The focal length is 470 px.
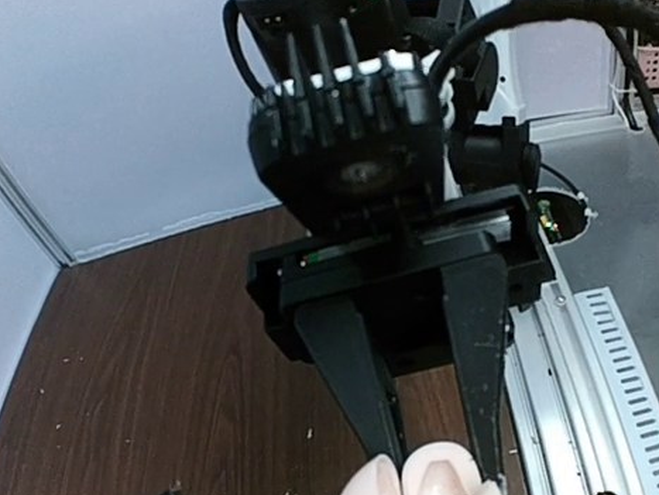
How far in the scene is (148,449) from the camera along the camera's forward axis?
459mm

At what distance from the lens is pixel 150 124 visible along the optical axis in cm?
67.3

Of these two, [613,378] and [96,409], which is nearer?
[613,378]

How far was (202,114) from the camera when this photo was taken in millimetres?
663

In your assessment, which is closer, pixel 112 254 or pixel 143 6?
pixel 143 6

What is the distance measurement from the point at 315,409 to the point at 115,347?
1.052 feet

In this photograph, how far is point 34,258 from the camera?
78.0 cm

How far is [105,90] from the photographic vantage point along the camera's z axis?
63.3 cm

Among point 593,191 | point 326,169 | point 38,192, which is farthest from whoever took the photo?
point 38,192

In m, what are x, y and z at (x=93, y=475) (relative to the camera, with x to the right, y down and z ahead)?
(-0.275, 0.251, 0.454)

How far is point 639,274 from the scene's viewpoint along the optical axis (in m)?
0.41

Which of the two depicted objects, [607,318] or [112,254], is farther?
[112,254]

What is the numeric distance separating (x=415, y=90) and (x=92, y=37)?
0.67m

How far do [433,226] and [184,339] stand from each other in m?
0.48

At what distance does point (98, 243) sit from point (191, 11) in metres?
0.47

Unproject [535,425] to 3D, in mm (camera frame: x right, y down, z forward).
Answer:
(169, 147, 349)

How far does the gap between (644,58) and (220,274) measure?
2.388 ft

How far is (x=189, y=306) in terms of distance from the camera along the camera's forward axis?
600mm

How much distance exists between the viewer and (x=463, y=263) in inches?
5.34

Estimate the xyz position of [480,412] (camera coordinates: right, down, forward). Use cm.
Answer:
(4.0, 4.5, 11.8)

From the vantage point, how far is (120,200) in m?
0.77

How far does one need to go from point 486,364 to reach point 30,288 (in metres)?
0.86

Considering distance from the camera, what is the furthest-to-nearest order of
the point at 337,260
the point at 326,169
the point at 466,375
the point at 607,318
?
the point at 607,318
the point at 337,260
the point at 466,375
the point at 326,169
